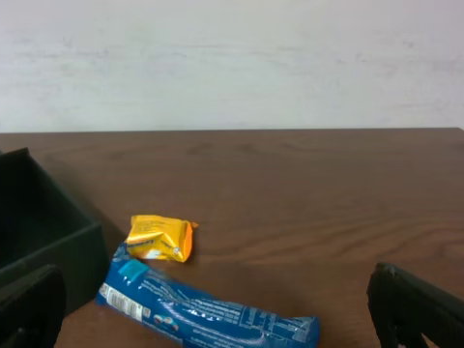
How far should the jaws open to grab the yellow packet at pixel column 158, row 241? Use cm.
4.3 centimetres

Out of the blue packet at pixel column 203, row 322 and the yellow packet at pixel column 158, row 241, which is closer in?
The blue packet

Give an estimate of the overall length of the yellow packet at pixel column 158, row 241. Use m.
0.062 metres

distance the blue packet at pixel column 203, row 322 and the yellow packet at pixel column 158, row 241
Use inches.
4.2 inches

